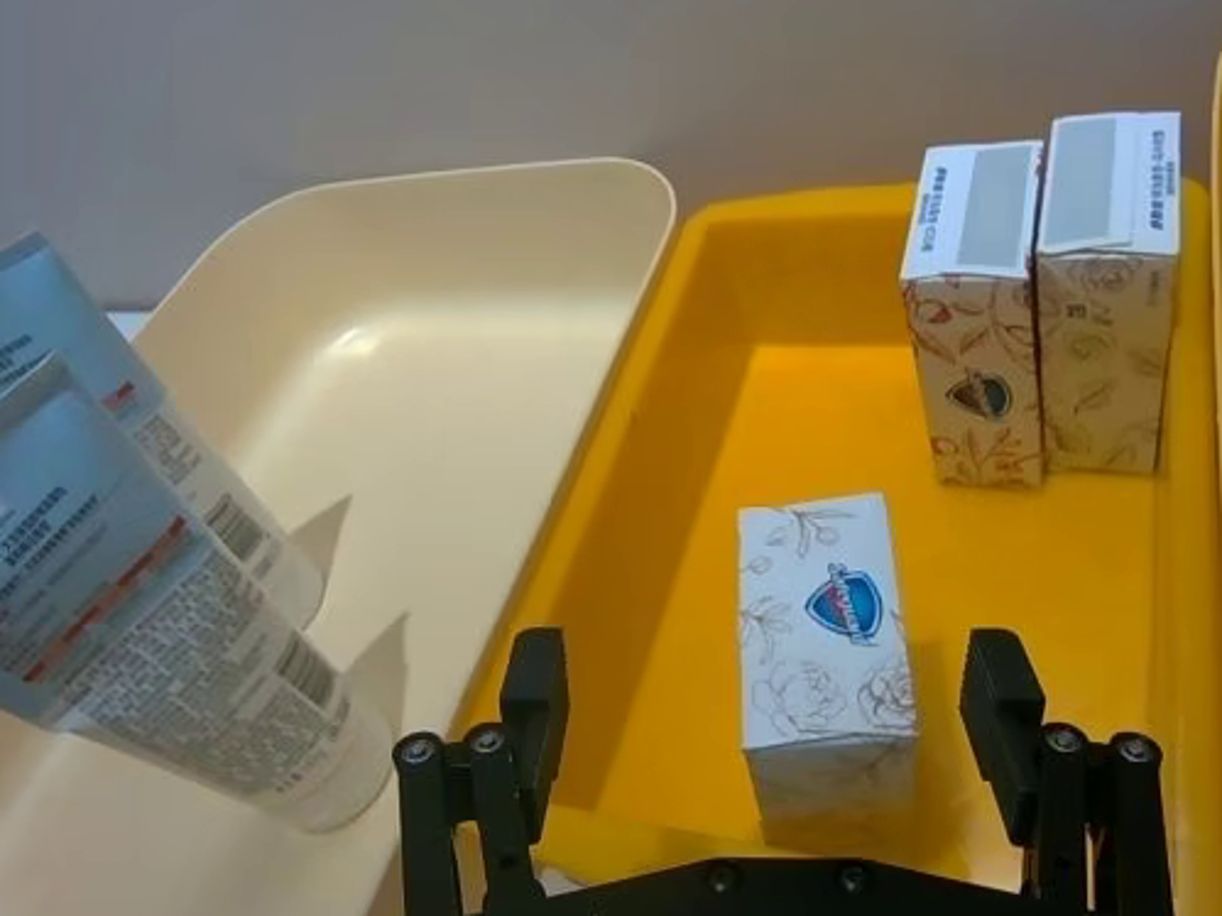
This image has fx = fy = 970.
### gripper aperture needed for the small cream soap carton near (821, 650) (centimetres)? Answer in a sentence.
The true width of the small cream soap carton near (821, 650) is 3.4 cm.

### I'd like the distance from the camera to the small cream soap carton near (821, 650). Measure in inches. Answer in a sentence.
Relative to the camera, the small cream soap carton near (821, 650) sits at a depth of 7.9 in.

